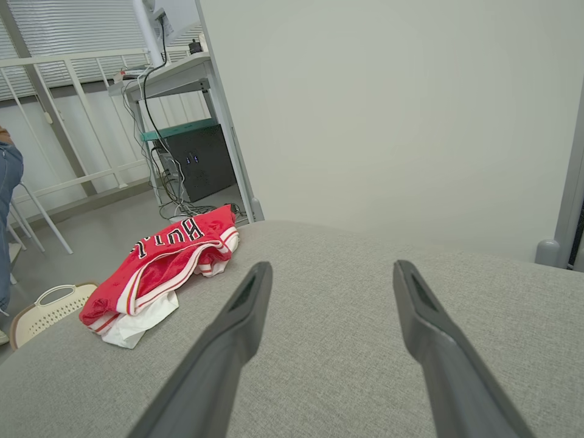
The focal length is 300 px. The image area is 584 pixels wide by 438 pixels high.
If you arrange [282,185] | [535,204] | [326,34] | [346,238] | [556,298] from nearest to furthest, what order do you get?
[556,298] → [346,238] → [535,204] → [326,34] → [282,185]

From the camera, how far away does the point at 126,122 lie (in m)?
2.294

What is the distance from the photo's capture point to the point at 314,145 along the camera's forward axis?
0.866 m

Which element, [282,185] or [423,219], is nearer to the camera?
[423,219]

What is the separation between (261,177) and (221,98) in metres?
0.297

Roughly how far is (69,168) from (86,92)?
520 millimetres

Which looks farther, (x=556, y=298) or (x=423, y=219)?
(x=423, y=219)

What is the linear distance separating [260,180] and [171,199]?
2.963 feet

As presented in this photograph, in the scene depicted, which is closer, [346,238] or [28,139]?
[346,238]

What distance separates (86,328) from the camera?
0.395 m

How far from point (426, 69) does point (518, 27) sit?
166mm

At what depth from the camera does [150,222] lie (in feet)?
6.109

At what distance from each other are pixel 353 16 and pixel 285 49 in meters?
0.220

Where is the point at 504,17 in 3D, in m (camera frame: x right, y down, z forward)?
(0.356, -0.341, 0.458)

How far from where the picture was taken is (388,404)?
19.7cm

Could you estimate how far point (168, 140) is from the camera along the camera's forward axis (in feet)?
5.618

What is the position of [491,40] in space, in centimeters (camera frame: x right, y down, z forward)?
(34.8, -31.5, 48.3)

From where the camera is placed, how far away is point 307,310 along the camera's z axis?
1.012 feet

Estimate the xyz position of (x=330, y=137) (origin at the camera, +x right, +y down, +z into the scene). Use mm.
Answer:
(105, -221, 814)

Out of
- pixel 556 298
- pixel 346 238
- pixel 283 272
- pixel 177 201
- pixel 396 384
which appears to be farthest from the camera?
pixel 177 201

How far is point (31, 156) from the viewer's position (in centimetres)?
203.4

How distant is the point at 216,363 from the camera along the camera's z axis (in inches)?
2.72

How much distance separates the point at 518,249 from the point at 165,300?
0.660m
